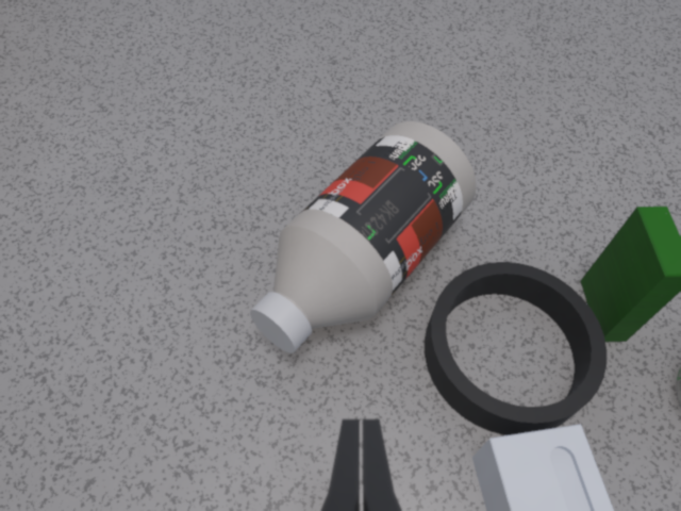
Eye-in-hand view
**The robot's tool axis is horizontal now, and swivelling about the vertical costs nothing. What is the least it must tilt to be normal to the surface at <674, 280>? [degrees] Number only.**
2

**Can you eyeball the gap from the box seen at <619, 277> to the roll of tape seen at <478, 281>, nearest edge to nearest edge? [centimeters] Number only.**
0.9

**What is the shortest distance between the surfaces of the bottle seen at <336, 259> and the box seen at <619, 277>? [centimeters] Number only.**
7.7

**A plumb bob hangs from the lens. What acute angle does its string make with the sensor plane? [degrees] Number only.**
57

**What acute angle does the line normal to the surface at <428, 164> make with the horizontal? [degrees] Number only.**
72

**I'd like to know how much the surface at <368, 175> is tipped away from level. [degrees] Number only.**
18

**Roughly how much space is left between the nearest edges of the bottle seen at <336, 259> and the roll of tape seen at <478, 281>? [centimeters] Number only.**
1.9

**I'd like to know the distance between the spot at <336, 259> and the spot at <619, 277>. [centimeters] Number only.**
15.2

